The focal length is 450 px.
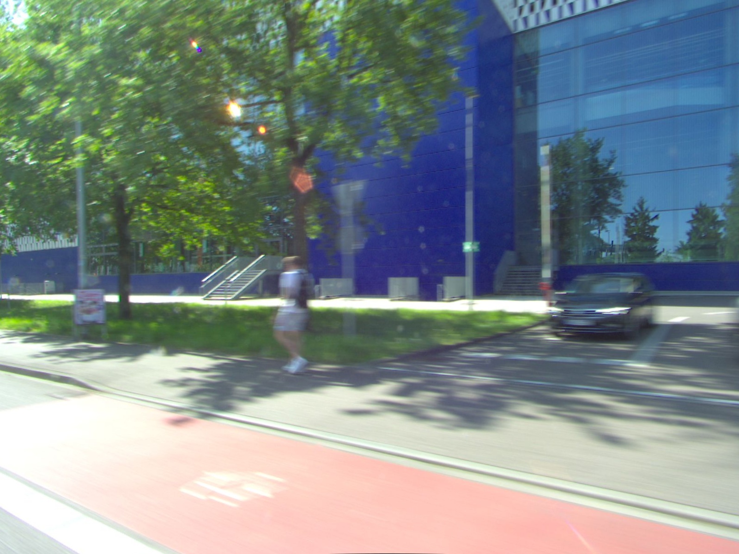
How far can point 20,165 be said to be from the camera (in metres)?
15.4

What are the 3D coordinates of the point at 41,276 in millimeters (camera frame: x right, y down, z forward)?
(-37834, -52, 53838)

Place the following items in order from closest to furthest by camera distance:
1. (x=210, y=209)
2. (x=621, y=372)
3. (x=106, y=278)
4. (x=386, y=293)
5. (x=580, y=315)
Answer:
(x=621, y=372) < (x=580, y=315) < (x=210, y=209) < (x=386, y=293) < (x=106, y=278)

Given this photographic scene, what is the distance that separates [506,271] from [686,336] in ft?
60.3

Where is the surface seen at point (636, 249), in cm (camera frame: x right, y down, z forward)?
(1600, -155, 2660)

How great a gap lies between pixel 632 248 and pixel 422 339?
72.5 ft

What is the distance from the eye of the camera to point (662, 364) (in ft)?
23.7

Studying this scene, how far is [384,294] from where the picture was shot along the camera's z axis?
28129mm

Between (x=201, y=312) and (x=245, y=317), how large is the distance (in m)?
3.08

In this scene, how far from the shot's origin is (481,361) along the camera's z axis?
7.95 meters

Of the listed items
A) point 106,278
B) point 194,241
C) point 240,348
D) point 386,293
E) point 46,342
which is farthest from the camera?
point 106,278

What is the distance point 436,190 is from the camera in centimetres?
2614

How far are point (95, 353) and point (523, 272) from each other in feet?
86.2

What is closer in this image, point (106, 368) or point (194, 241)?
point (106, 368)

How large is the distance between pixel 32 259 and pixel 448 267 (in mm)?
52948

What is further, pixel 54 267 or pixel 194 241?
pixel 54 267

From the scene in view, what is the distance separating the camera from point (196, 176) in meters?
10.6

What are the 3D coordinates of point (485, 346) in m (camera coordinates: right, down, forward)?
(2.56, 1.47, 9.91)

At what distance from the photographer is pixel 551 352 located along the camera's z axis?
28.9 ft

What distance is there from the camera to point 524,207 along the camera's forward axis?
32.8 meters

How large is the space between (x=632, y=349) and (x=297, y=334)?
6.53m

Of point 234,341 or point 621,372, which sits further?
point 234,341

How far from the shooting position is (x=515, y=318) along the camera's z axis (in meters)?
14.1
